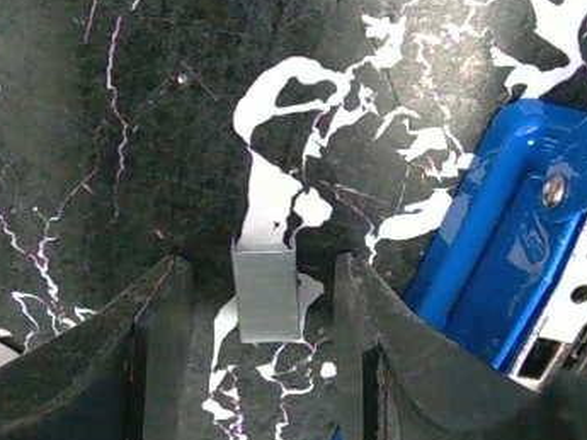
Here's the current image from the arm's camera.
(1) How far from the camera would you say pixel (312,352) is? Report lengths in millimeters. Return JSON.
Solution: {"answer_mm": 166}
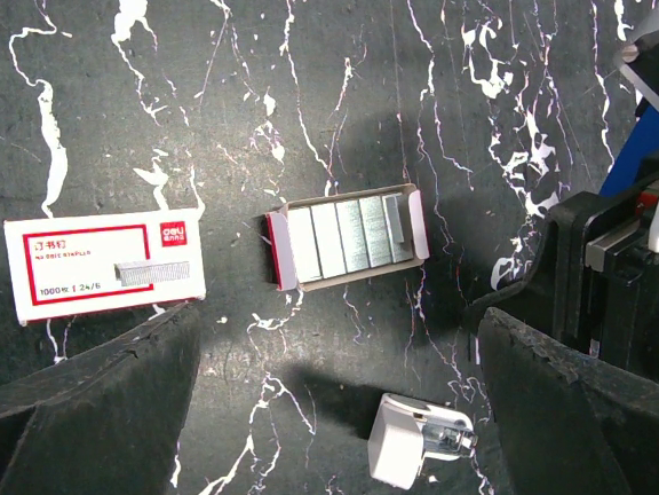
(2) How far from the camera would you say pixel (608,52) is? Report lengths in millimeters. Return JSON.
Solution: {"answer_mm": 318}
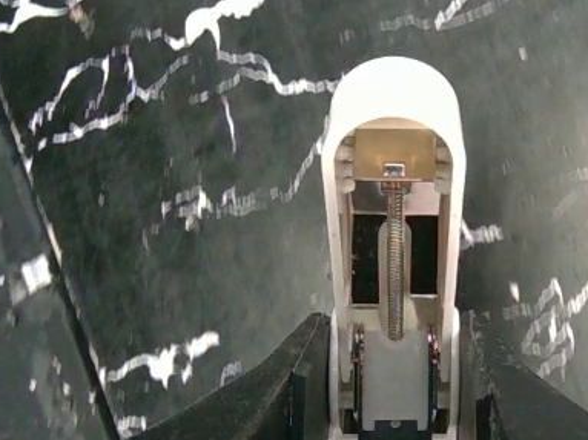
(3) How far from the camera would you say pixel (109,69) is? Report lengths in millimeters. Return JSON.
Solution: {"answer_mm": 231}
